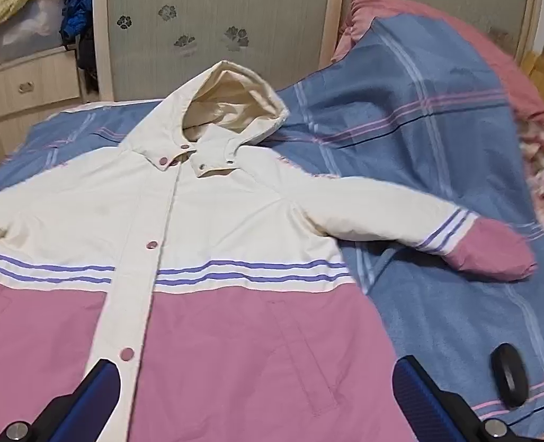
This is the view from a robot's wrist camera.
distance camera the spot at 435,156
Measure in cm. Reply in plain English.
65.7cm from the camera.
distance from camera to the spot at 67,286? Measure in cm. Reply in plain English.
Close to 33.0cm.
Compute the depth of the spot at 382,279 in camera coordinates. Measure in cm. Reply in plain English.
Roughly 41.8cm.
